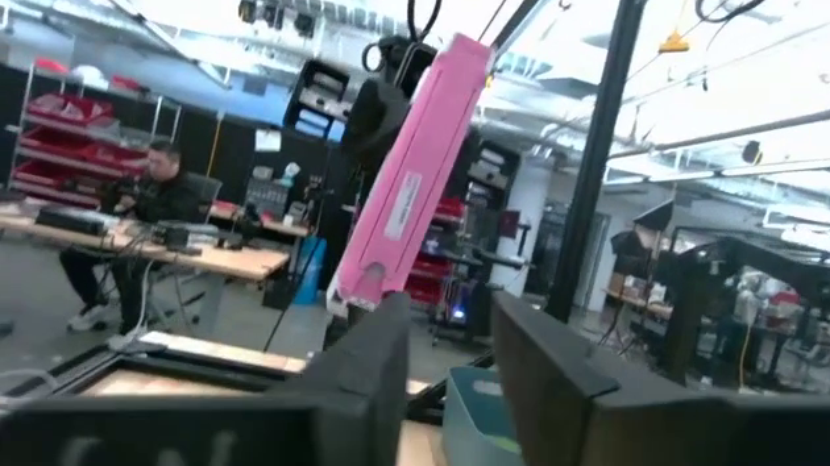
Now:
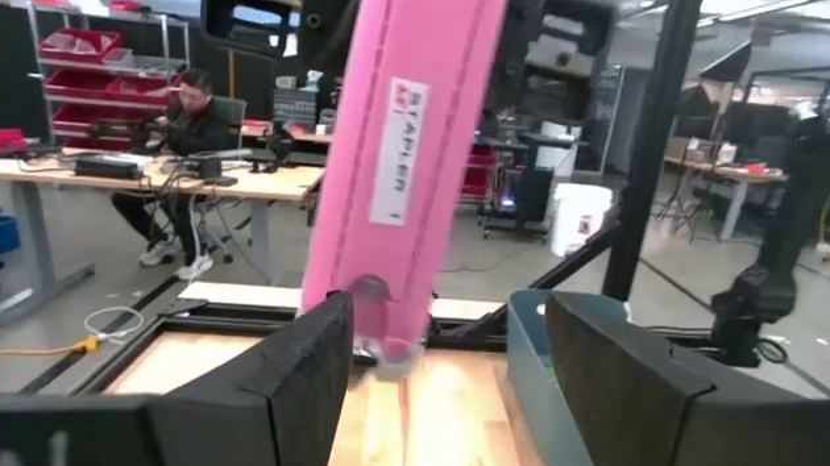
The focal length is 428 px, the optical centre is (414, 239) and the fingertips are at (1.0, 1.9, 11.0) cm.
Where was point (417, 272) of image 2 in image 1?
[400, 266]
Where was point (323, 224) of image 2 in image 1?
[358, 235]
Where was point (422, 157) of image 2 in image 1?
[414, 209]
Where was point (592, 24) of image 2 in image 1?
[509, 159]
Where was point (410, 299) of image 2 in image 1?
[395, 280]
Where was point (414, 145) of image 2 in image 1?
[411, 202]
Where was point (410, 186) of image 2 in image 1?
[405, 222]
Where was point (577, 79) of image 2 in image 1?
[497, 189]
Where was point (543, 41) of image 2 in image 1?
[480, 163]
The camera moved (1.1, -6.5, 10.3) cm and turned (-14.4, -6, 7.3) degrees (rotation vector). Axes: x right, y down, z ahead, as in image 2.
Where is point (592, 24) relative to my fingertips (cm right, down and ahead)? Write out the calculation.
In image 1: (509, 159)
Lens distortion: small
With the camera's turn undone = (509, 159) rotated by (14.4, 6, -7.3) degrees = (549, 19)
Shift in x = 549 - 592 = -43 px
Pixels from centre = 549 - 414 = 135 px
Depth = (focal length * move right - pixels from centre * move ahead) / shift = (428 * 1.1 - 135 * 10.3) / (-43) = (470.8 - 1390.5) / (-43) = -919.7 / (-43) = 21.4 cm
Right of the camera: about 9.0 cm
Down from the camera: about -10.9 cm
Offset = (right, down, depth) - fingertips = (9.0, -10.9, 21.4) - (1.0, 1.9, 11.0) = (8.0, -12.8, 10.4) cm
Would the fingertips close on that exact spot? no
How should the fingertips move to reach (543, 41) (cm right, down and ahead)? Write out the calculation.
In image 1: (480, 163)
Lens distortion: small
With the camera's turn undone = (480, 163) rotated by (14.4, 6, -7.3) degrees = (516, 29)
Shift in x = 516 - 543 = -27 px
Pixels from centre = 516 - 414 = 102 px
Depth = (focal length * move right - pixels from centre * move ahead) / shift = (428 * 1.1 - 102 * 10.3) / (-27) = (470.8 - 1050.6) / (-27) = -579.8 / (-27) = 21.5 cm
Right of the camera = (x - centre x) * depth / focal length = (543 - 414) * 21.5 / 428 = 6.5 cm
Down from the camera = (y - centre y) * depth / focal length = (41 - 239) * 21.5 / 428 = -9.9 cm
Offset = (right, down, depth) - fingertips = (6.5, -9.9, 21.5) - (1.0, 1.9, 11.0) = (5.5, -11.8, 10.5) cm
Would the fingertips close on that exact spot? no
